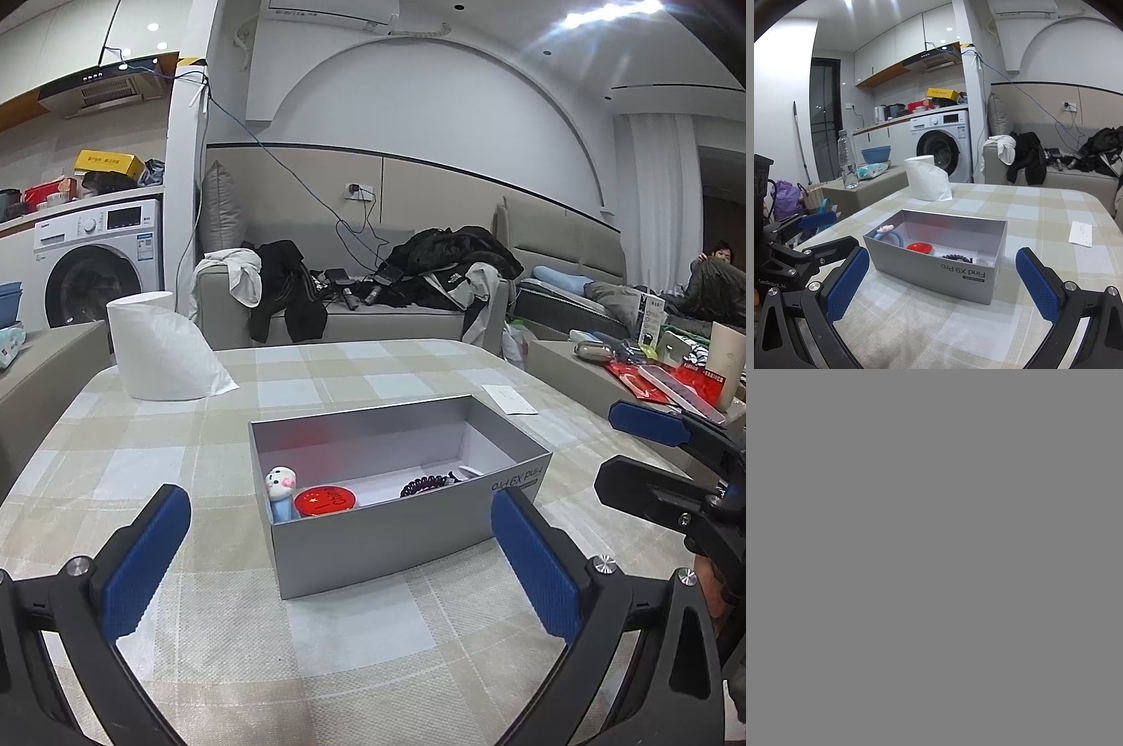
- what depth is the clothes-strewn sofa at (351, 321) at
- ~129.1 centimeters
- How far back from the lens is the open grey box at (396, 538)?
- ~17.1 centimeters
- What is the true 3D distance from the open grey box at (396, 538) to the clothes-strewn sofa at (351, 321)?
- ~115.6 centimeters
